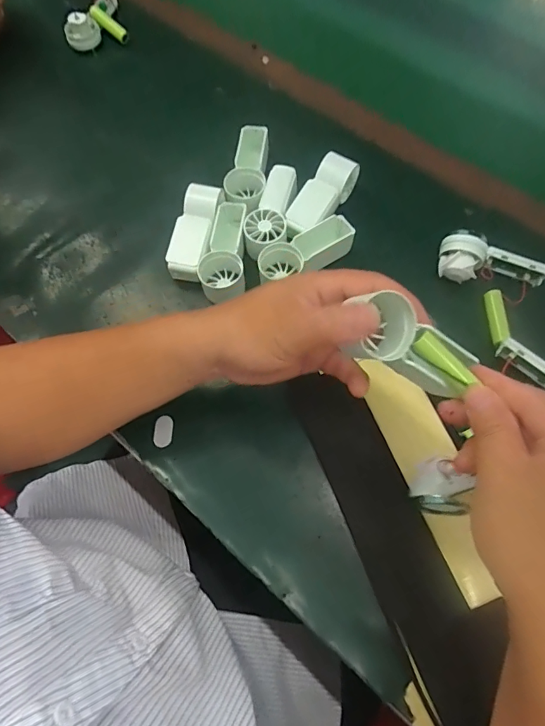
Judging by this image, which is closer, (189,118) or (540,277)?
(540,277)

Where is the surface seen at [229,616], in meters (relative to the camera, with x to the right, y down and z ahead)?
(-0.043, 0.249, 0.449)

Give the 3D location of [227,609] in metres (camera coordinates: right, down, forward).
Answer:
(-0.045, 0.245, 0.453)

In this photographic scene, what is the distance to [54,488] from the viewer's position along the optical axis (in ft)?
1.645

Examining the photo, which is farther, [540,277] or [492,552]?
[540,277]

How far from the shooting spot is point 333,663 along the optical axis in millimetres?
472

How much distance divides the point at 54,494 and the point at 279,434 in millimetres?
275

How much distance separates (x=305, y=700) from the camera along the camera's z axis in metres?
0.445

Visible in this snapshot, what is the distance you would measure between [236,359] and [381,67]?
50.7 centimetres

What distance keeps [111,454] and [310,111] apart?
1.470 ft

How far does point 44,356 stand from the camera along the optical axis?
0.327 m

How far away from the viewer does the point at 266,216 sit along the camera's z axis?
1.372 feet

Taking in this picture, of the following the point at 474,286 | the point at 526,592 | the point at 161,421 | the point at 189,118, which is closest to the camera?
the point at 526,592

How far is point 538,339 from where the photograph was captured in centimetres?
40.7

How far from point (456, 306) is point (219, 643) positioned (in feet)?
1.154

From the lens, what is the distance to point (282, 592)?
333 mm

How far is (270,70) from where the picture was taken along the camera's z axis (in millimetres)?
545

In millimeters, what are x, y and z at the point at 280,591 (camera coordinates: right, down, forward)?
(6, 167, 333)

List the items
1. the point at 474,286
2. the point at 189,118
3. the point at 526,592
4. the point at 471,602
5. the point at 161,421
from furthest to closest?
the point at 189,118
the point at 474,286
the point at 161,421
the point at 471,602
the point at 526,592

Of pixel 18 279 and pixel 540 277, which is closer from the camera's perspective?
pixel 540 277

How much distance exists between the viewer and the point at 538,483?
0.727 ft

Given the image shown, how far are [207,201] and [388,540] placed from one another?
13.56 inches

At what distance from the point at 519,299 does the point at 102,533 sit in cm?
42.4
